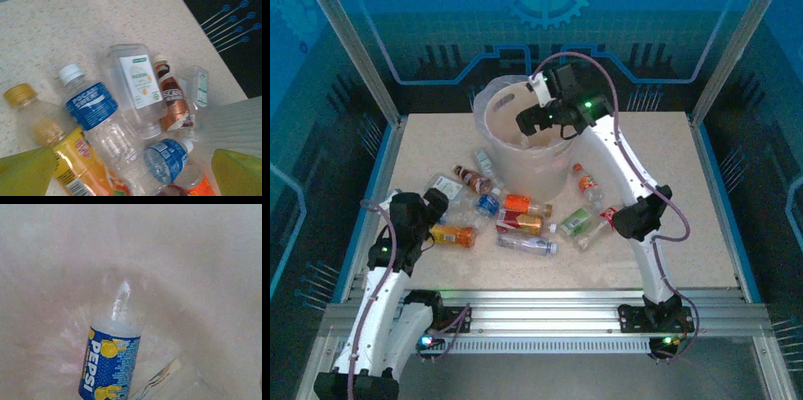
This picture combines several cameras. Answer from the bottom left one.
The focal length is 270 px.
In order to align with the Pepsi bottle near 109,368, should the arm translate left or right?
left
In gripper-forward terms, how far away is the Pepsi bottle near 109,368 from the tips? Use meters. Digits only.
0.136
